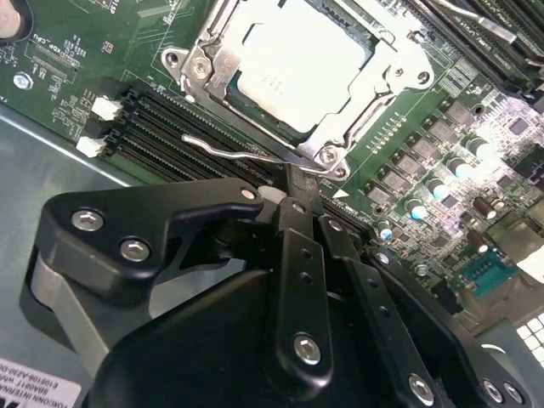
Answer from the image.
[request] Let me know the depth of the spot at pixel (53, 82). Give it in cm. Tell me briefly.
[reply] Looks like 15.3 cm.
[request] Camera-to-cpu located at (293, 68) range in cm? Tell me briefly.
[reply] Approximately 14.0 cm.
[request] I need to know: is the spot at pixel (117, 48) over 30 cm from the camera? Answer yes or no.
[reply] No.
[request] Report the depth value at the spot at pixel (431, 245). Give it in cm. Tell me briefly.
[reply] Roughly 19.5 cm.
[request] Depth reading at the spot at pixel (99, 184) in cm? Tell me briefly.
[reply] It's roughly 16.4 cm from the lens.
